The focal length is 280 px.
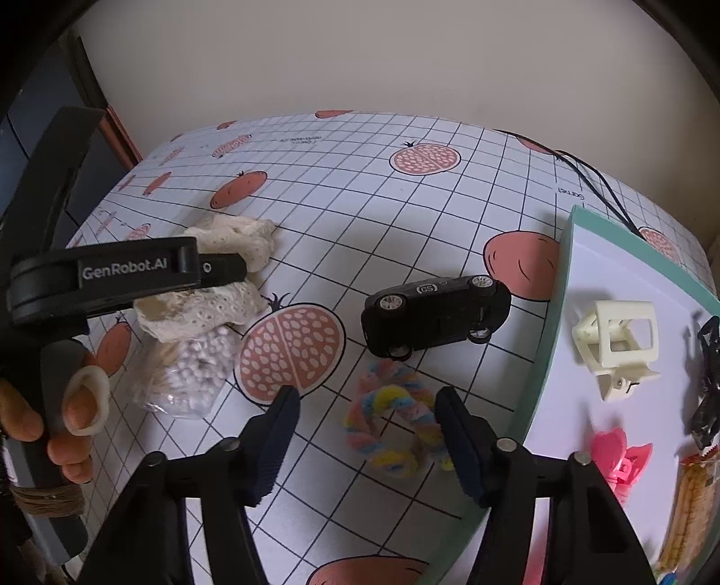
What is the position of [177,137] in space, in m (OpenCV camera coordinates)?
(-0.533, -0.513, 0.529)

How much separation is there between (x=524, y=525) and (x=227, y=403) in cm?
15.6

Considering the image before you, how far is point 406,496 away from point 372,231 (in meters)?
0.165

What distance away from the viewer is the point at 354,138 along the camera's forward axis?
27.2cm

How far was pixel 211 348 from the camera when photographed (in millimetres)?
139

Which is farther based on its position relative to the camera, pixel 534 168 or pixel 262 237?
pixel 534 168

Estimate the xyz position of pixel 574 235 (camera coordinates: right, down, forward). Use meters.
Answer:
(0.150, -0.059, 0.150)

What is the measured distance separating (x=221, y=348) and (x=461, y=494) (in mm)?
149

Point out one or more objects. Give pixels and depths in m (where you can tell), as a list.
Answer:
- black clip (711, 382)
- black toy car (434, 315): 0.121 m
- black cable (598, 184)
- pastel fuzzy twisted ring (391, 423)
- green-rimmed white tray (558, 315): 0.109 m
- snack bar (688, 508)

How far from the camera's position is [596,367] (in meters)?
0.103

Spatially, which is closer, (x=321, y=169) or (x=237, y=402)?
(x=237, y=402)

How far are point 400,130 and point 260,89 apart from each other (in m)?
0.409

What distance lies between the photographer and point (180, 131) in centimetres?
64.6

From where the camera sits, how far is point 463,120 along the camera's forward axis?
0.316 metres

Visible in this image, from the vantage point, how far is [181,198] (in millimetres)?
288

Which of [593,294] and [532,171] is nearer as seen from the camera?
[593,294]

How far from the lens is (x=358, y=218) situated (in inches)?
7.81

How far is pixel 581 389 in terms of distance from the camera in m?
0.111
